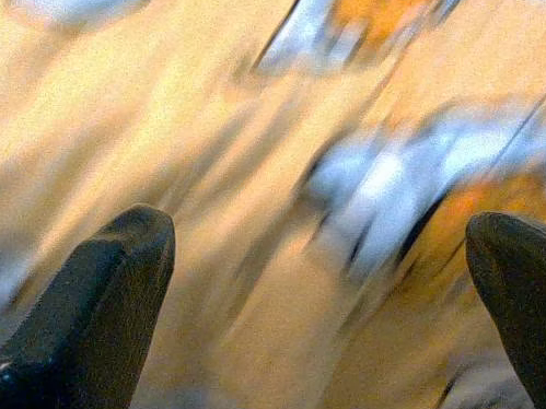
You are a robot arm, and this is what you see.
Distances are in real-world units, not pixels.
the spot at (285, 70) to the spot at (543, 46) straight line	0.236 m.
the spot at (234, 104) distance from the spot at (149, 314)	0.223 m.
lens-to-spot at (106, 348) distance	0.070 m.
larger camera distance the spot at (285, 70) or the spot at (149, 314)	The spot at (285, 70).
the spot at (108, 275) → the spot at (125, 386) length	0.022 m.
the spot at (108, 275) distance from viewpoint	0.071 m.
